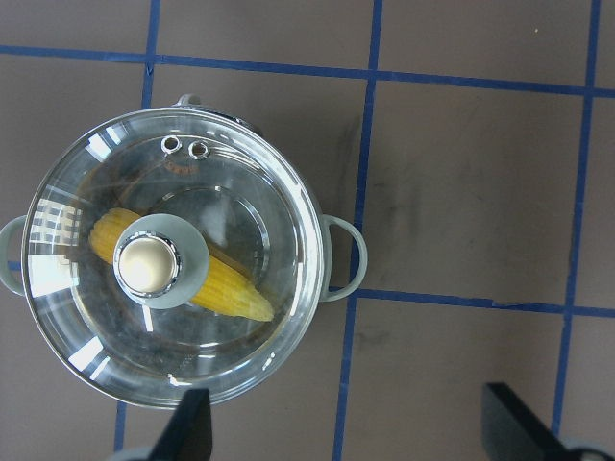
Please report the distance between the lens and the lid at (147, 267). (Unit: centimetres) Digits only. 29.1
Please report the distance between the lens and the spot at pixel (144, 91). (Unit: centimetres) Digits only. 48.8
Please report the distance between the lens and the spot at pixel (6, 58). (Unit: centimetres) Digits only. 48.9
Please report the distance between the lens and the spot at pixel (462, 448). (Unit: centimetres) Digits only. 48.9
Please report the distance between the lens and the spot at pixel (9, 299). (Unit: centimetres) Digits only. 49.3
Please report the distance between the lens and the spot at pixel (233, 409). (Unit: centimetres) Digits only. 49.2
